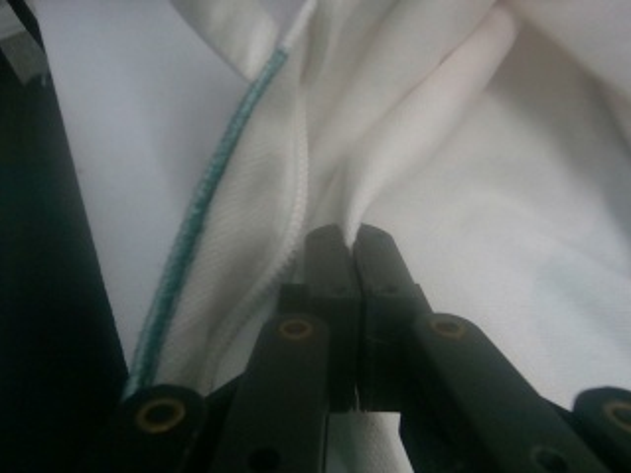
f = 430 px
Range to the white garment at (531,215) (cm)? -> 17 cm.
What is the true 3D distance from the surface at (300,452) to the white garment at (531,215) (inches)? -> 6 in.
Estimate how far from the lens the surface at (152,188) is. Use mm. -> 168 mm.
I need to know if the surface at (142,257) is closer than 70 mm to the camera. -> No.
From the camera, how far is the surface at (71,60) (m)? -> 0.19 m.
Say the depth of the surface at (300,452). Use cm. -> 5 cm.
